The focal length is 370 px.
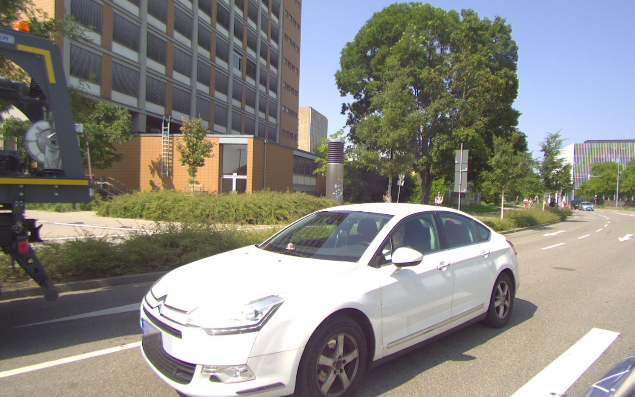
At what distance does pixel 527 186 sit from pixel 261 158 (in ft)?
195

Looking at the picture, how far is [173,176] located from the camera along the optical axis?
85.5 feet

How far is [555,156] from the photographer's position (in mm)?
29893

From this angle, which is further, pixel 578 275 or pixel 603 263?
pixel 603 263

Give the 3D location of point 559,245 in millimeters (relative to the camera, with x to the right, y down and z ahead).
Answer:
(8412, 1567, 13326)

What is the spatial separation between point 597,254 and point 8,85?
45.9 feet

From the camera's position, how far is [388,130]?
12603 mm

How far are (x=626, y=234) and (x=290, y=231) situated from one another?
68.0ft

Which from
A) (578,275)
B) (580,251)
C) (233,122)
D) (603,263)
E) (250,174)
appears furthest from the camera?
(233,122)

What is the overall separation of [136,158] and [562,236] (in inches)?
1033

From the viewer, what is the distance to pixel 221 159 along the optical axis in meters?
25.6

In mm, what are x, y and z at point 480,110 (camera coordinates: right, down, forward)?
(13776, -7184, 32343)

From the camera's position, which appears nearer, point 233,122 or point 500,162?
point 500,162

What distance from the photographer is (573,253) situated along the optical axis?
1138cm

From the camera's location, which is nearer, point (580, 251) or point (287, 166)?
point (580, 251)

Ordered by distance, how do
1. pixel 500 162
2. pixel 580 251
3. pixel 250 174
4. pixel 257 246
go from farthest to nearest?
pixel 250 174, pixel 500 162, pixel 580 251, pixel 257 246

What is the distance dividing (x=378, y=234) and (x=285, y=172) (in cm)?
2628

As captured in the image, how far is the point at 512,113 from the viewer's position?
102ft

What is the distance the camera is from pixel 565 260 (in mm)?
9859

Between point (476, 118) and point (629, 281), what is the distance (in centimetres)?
2540

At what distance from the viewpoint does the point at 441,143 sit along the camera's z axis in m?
30.0

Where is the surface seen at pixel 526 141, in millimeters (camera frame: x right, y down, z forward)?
(18247, -4802, 33500)

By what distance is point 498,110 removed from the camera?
101ft
